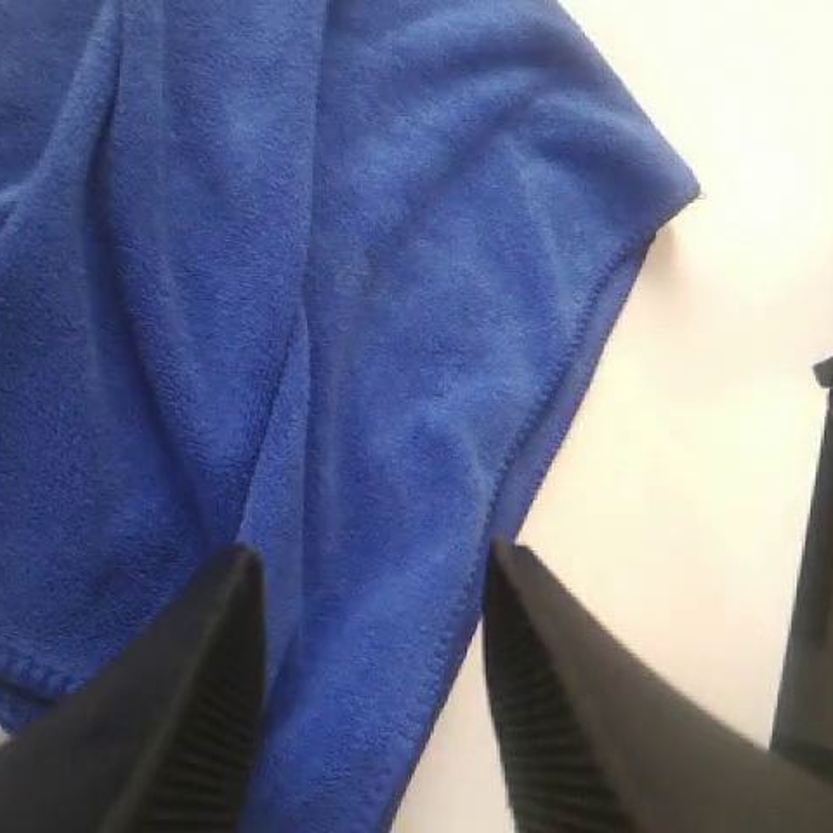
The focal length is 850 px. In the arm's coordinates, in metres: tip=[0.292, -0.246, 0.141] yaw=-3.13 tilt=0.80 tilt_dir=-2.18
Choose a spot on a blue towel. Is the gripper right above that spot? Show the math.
Blue towel: pixel (181, 278)
Going straight down, the gripper lands at: (139, 608)
Gap right in the image ≈ 0.004 m
Gap up in the image ≈ 0.087 m
Image right, in the arm's axes = (cos(yaw), sin(yaw)) = (cos(-3.13), sin(-3.13)) = (-1.000, -0.012)
Image up, in the arm's axes = (-sin(yaw), cos(yaw)) = (0.012, -1.000)
Move = gap right · image right + gap up · image up = 0.004 · (-1.000, -0.012) + 0.087 · (0.012, -1.000) = (-0.003, -0.087) m
Target = tip + move = (0.292, -0.246) + (-0.003, -0.087) = (0.289, -0.333) m
Distance to move = √((-0.003)² + (-0.087)²) = 0.087 m
Lined up (within 0.02 m)? 0.087 ≥ 0.02, so no
